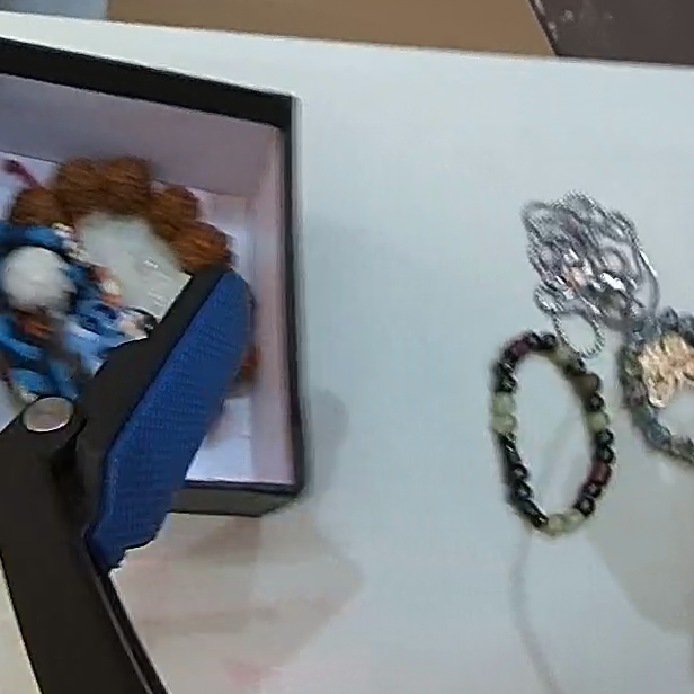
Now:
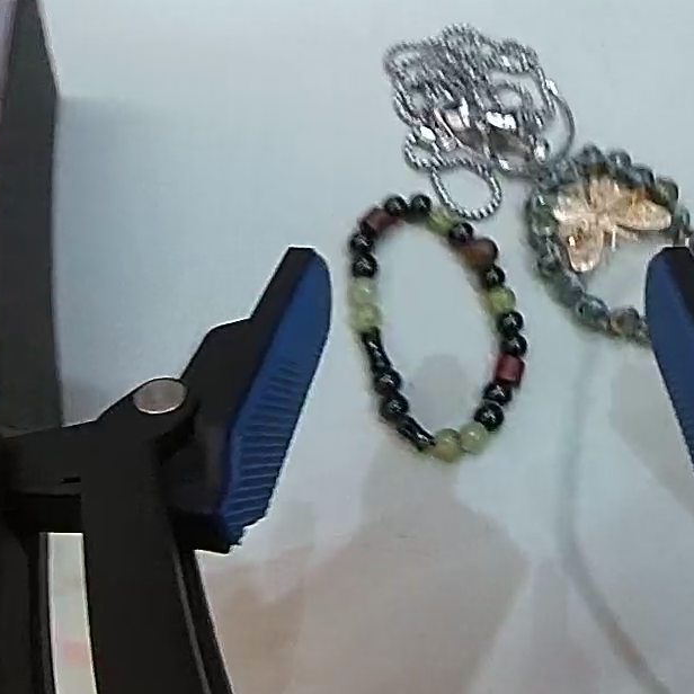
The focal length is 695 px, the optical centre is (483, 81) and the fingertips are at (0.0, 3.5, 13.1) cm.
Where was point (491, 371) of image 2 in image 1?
[588, 473]
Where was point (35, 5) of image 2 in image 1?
[290, 138]
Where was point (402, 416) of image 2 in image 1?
[526, 501]
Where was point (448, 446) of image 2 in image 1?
[556, 526]
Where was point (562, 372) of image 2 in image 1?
[637, 479]
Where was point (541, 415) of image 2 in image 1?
[620, 508]
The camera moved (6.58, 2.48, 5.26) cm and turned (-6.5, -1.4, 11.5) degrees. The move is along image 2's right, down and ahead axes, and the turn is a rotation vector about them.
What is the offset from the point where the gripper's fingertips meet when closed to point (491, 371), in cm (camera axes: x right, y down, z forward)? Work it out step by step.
Match in image 1: (588, 473)
Lens distortion: too large to triangulate
Estimated depth ~ 17.9 cm
Right of the camera ~ 0.2 cm
Down from the camera ~ 8.0 cm
From the fingertips = (right, down, depth) - fingertips = (0.2, 8.0, 17.9) - (0.0, 3.5, 13.1) = (0.2, 4.5, 4.8) cm
Would the fingertips close on that exact spot? no
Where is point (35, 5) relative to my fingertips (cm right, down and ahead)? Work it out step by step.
Match in image 1: (290, 138)
Lens distortion: too large to triangulate
Estimated depth ~ 15.6 cm
Right of the camera ~ -11.9 cm
Down from the camera ~ -2.0 cm
From the fingertips = (right, down, depth) - fingertips = (-11.9, -2.0, 15.6) - (0.0, 3.5, 13.1) = (-11.9, -5.5, 2.5) cm
Would the fingertips close on that exact spot? no
